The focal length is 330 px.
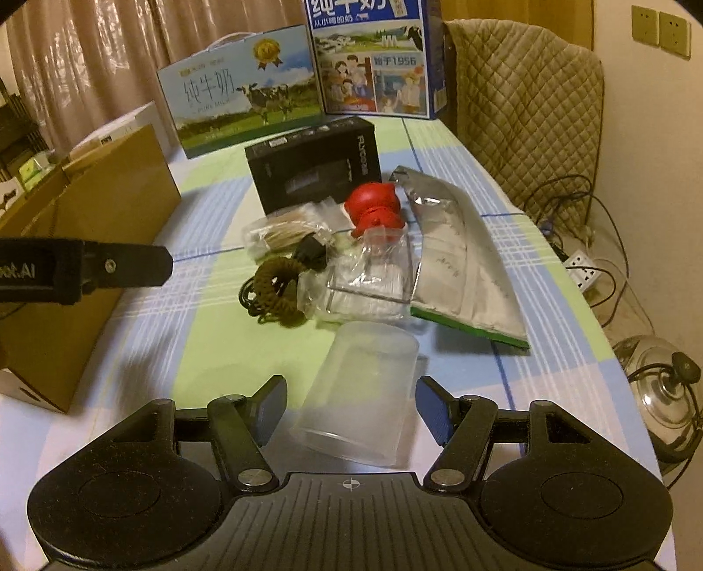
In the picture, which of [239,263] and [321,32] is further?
[321,32]

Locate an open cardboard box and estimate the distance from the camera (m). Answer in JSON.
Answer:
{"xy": [117, 201], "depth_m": 0.277}

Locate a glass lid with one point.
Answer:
[659, 387]

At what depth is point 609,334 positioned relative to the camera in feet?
1.694

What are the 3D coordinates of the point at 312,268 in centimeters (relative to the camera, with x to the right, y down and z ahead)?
(-3.2, -2.9, 26.2)

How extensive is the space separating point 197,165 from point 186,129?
8.4cm

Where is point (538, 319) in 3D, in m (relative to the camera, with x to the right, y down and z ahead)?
(0.131, 0.010, 0.204)

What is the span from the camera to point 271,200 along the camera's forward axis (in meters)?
0.303

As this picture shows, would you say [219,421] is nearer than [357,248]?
Yes

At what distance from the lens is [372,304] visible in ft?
0.659

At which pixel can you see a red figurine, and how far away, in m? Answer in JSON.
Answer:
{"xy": [376, 209], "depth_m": 0.262}

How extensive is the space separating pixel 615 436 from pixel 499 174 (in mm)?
645

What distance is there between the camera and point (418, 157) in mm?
391

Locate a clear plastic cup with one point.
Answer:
(360, 391)

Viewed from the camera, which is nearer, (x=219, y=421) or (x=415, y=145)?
(x=219, y=421)

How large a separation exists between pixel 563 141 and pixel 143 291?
0.842 metres

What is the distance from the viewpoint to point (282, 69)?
0.445 metres

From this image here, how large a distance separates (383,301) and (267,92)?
48.8 centimetres

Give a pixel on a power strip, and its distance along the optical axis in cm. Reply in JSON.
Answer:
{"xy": [582, 268], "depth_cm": 54.2}

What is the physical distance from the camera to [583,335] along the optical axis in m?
0.188

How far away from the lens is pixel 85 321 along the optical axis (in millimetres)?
234

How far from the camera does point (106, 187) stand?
257 mm

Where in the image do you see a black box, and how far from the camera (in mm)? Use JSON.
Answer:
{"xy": [314, 163], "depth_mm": 293}
